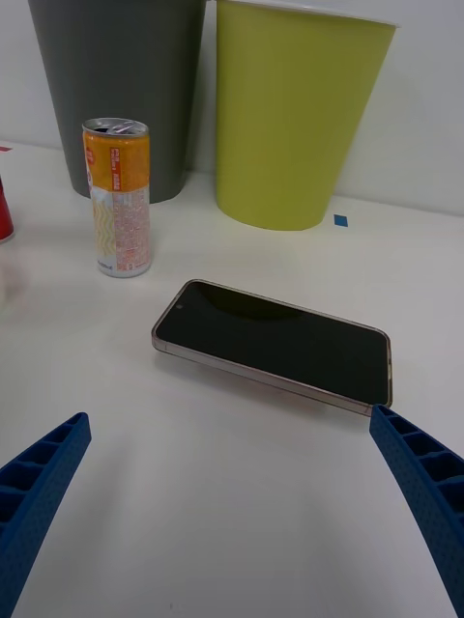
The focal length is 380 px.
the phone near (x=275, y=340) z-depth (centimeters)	27
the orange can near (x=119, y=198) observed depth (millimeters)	316
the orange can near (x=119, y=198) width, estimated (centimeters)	5
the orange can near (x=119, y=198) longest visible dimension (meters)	0.14
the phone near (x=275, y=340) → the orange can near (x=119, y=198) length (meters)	0.18
